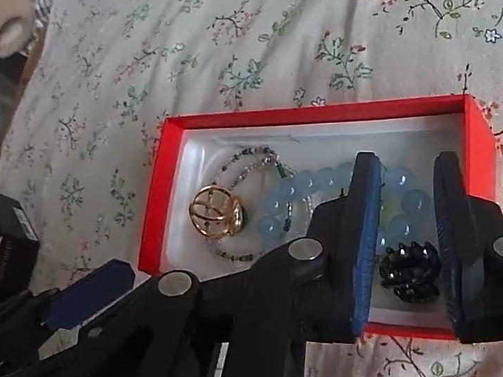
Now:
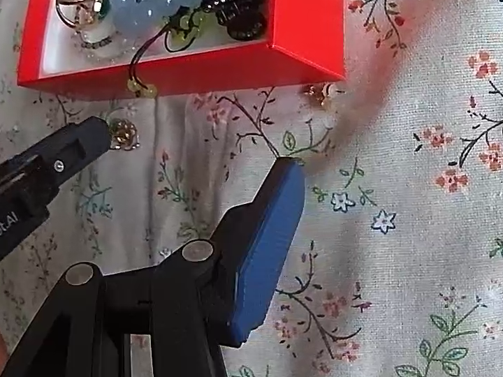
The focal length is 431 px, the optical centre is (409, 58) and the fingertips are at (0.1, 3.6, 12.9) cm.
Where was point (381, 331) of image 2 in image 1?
out of view
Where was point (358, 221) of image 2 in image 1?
out of view
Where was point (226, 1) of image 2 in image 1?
[401, 274]
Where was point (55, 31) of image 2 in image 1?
[179, 220]
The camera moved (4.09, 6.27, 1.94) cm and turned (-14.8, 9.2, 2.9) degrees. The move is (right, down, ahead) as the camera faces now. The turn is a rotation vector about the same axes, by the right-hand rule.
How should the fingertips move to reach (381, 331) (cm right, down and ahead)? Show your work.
Same point in image 1: out of view, so can't triangulate
Depth ~ 14.1 cm
Right of the camera ~ -1.1 cm
Down from the camera ~ 10.5 cm
From the fingertips = (right, down, depth) - fingertips = (-1.1, 10.5, 14.1) - (0.1, 3.6, 12.9) = (-1.2, 6.9, 1.2) cm
If I closed now, would that point be between the fingertips? no
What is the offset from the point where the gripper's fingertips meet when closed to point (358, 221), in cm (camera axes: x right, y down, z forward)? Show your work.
Same point in image 1: out of view, so can't triangulate
Depth ~ 16.0 cm
Right of the camera ~ -2.0 cm
Down from the camera ~ 6.4 cm
From the fingertips = (right, down, depth) - fingertips = (-2.0, 6.4, 16.0) - (0.1, 3.6, 12.9) = (-2.1, 2.8, 3.1) cm
If I closed now, would that point be between the fingertips? no
